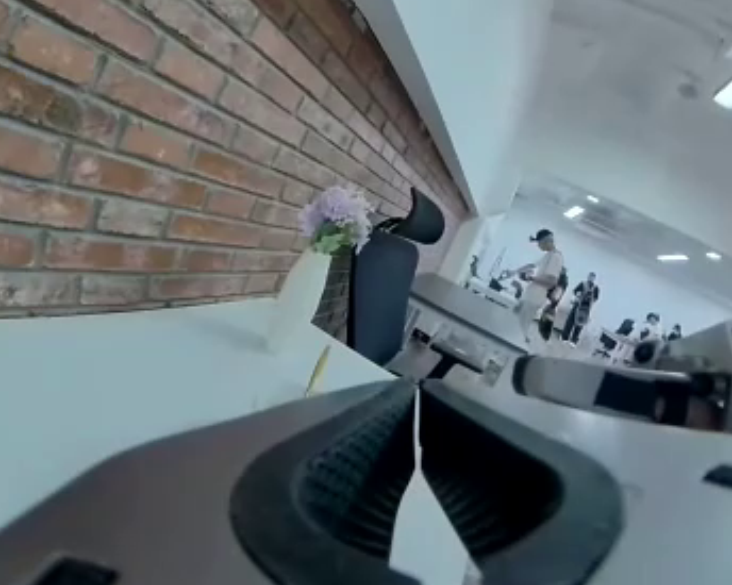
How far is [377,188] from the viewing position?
110.4cm

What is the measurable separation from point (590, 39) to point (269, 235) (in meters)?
2.992

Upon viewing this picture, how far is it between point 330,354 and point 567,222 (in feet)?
15.881

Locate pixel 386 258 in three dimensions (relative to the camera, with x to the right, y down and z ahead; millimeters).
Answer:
(71, -120, 1146)

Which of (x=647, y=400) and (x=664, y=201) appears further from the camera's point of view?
(x=664, y=201)

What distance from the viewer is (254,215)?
67.0 cm

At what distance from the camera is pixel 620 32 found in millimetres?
1453

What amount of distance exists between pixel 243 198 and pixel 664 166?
3.740 metres

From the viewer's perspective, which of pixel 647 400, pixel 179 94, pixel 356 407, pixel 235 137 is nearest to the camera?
pixel 356 407

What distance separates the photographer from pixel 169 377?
0.449 meters

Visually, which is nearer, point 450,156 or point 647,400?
point 647,400

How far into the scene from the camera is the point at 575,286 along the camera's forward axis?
4.382 meters

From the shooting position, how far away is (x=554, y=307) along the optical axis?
336.5cm

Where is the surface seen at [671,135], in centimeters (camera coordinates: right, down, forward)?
(307.5, -146.1, 209.8)

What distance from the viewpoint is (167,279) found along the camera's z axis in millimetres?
561

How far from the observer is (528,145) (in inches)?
110.83

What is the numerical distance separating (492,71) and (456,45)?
54.7cm

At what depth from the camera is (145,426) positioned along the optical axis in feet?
1.173

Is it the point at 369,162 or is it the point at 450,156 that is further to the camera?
the point at 450,156

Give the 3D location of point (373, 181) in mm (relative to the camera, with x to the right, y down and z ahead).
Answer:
(20, -376, 1053)

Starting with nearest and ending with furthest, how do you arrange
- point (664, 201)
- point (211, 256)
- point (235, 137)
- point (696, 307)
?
point (235, 137) < point (211, 256) < point (664, 201) < point (696, 307)

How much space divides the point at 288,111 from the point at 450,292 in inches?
71.39

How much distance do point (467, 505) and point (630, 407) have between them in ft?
0.394
